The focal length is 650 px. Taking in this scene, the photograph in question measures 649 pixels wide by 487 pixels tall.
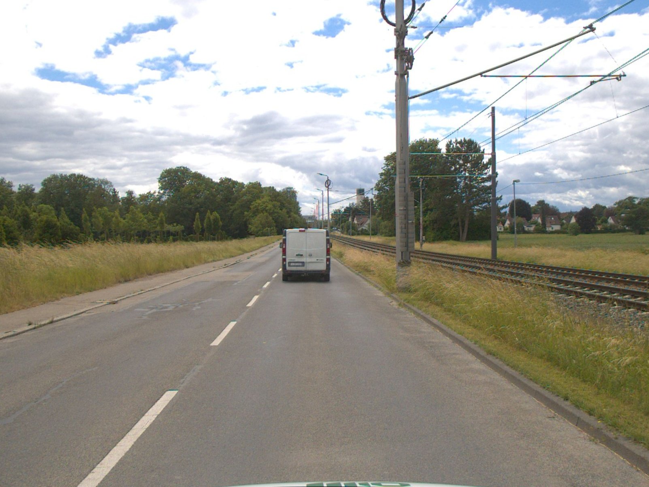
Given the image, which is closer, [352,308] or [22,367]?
[22,367]

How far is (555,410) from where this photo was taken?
6.14 metres

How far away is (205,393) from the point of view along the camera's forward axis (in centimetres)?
682

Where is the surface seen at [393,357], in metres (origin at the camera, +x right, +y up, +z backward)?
(0.94, -1.48, -8.94)

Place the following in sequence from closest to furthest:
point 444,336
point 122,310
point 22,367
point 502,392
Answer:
point 502,392 → point 22,367 → point 444,336 → point 122,310

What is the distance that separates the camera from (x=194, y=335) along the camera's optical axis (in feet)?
36.7

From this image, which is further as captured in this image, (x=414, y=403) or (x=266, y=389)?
(x=266, y=389)

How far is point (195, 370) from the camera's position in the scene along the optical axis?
315 inches

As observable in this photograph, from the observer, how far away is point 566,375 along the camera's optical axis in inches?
274

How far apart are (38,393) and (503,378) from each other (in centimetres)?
516

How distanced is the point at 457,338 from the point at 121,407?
5.63 m

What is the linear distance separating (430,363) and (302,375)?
1805mm

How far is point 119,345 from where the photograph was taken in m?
10.2

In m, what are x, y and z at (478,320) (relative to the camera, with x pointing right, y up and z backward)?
(2.59, -1.22, -10.99)

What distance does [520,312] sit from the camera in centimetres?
961

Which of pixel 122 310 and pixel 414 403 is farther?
pixel 122 310

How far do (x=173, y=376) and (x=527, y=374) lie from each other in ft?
13.3

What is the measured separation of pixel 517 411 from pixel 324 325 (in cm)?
648

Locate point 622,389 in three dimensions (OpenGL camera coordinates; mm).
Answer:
(2798, -1308, -6163)

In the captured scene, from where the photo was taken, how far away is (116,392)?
7060 millimetres

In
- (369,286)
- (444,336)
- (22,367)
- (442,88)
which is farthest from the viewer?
(369,286)

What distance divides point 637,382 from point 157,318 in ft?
33.3

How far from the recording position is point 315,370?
8.03 meters
